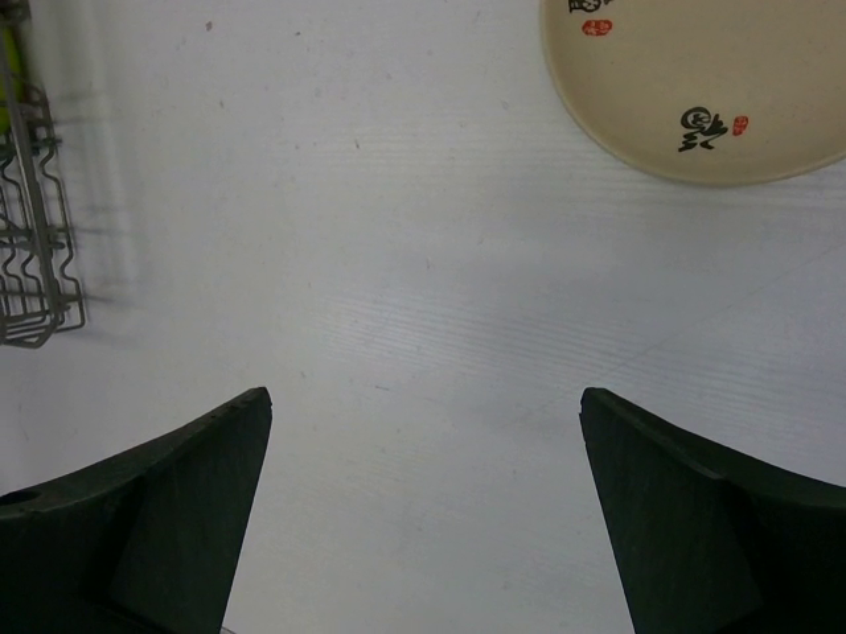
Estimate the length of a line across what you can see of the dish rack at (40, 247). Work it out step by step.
Actual size ≈ 20.2 cm
Edge pixels: (42, 91), (42, 344)
Size in the image = 344 − 91 = 253 px
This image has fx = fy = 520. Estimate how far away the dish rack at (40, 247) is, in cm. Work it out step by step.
Depth = focal length × actual size ÷ size in the image = 520 × 20.2 ÷ 253 = 41.5 cm
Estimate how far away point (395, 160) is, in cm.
29.0
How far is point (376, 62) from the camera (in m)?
0.28
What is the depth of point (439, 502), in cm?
32.8
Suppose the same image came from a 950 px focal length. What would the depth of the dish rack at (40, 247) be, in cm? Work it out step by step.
Depth = focal length × actual size ÷ size in the image = 950 × 20.2 ÷ 253 = 75.8 cm
